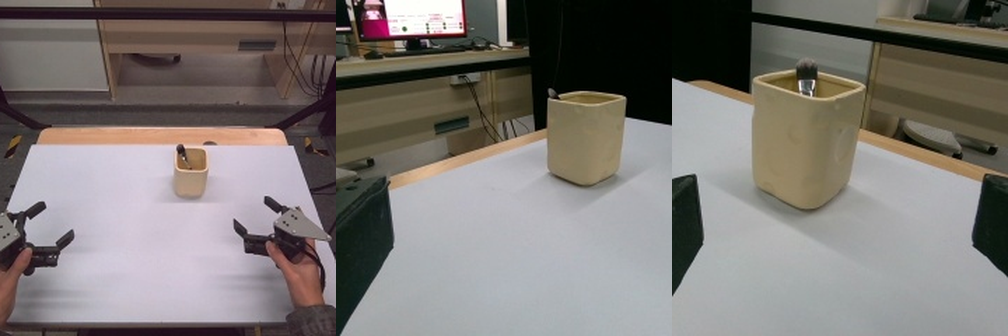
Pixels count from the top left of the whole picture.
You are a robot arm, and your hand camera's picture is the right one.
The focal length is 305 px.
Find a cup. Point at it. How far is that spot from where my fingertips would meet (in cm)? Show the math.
Where the fingertips would meet: at (835, 185), depth ≈ 11.2 cm
Cup: at (805, 140), depth ≈ 24.0 cm
Forward = object depth − fingertip depth = 24.0 − 11.2 = 12.8 cm
Right of the fingertips ≈ -1.3 cm
Down from the fingertips ≈ -2.8 cm
Total distance = √(forward² + right² + down²) = √(12.8² + (-1.3)² + (-2.8)²) = 13.2 cm
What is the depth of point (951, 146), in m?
1.788
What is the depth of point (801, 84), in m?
0.296
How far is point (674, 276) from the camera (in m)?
0.074
